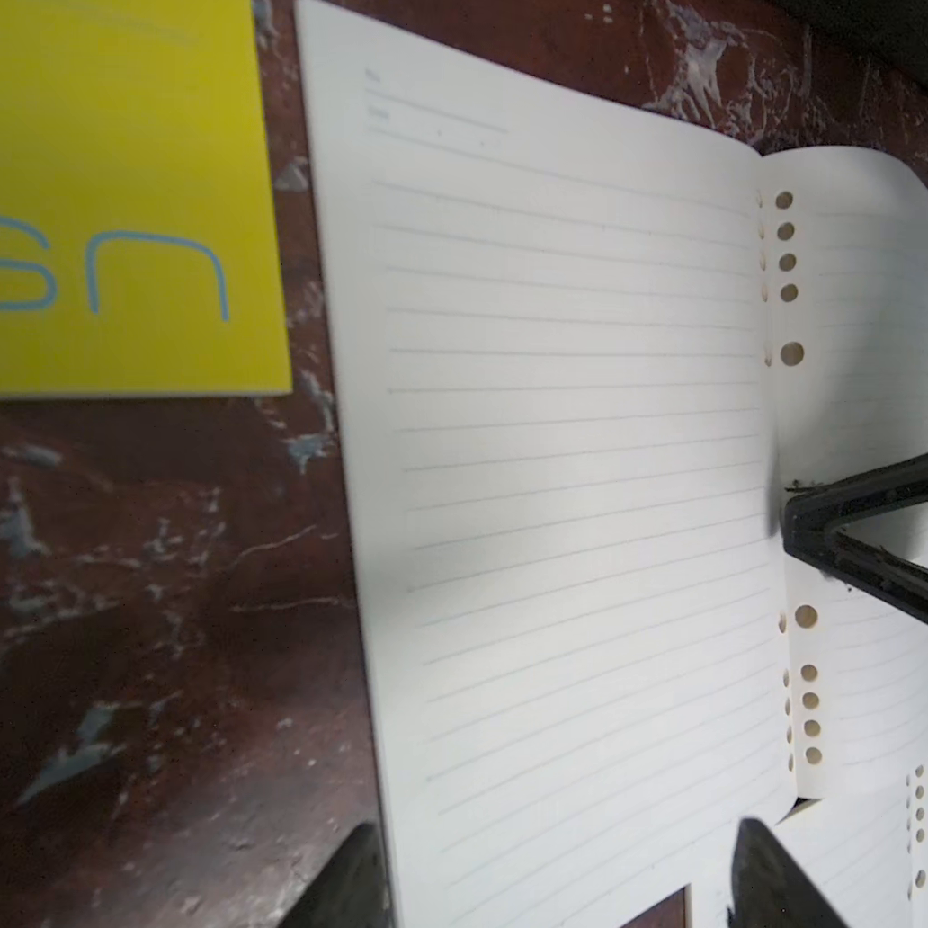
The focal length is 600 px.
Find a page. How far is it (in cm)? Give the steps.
Position in the image: (543, 274)
Opposite edges: (525, 76), (614, 927)
Size in the image = √((614 - 525)² + (927 - 76)²) = 856 px
Real size ≈ 21.3 cm
Depth = focal length · real size / size in the image = 600 · 21.3 / 856 = 14.9 cm
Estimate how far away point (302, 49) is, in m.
0.119
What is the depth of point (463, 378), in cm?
14.0
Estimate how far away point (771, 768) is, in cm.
21.4
